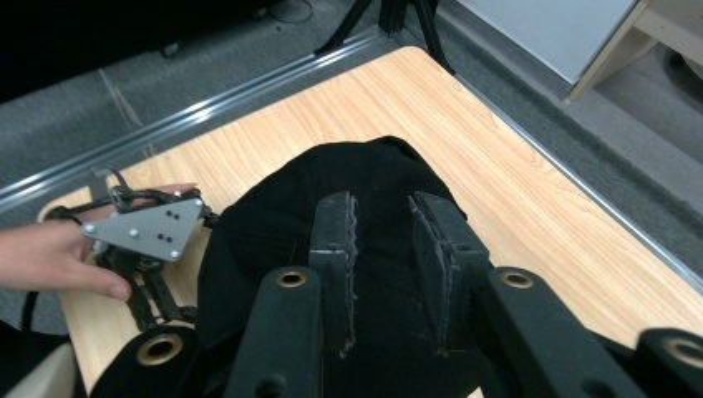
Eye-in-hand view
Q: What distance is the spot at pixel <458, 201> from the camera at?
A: 18.2 inches
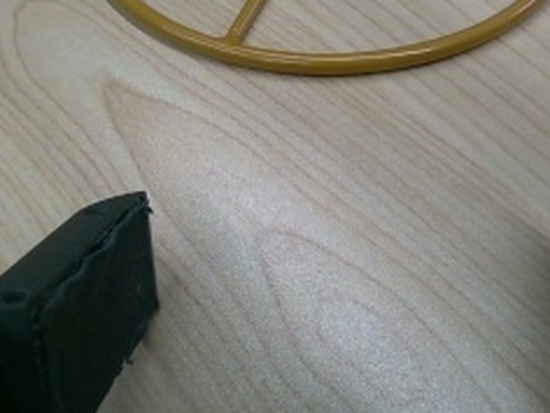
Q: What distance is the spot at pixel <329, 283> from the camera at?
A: 4.0 inches
